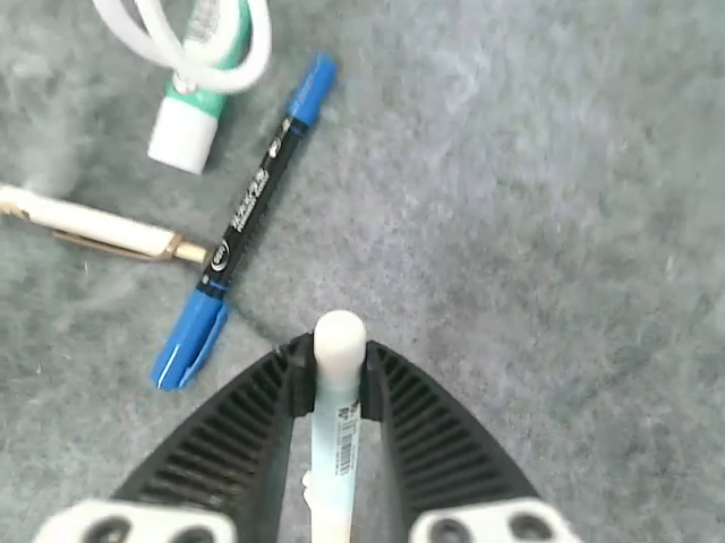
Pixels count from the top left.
how far the surface at [622, 341] from the surface at [27, 298]
Report lengths in mm. A rough figure will do. -> They're about 242 millimetres apart.
how far the surface at [443, 474] from the surface at [71, 520]
Report lengths in mm. A rough figure will do. -> They're about 56 millimetres apart.
how far the surface at [99, 396] from the surface at [704, 191]
Report lengths in mm. A rough figure will do. -> They're about 262 millimetres apart.
Between the surface at [71, 520] and the surface at [704, 191], which is further from where the shot was taken? -> Probably the surface at [704, 191].
Estimate how far from the lens the surface at [443, 474] is. Report lengths in mm. A rough figure will do. -> About 88 millimetres from the camera.
What's the depth of the surface at [482, 384] in this frame (mm)? A rough figure will do. -> Close to 212 millimetres.
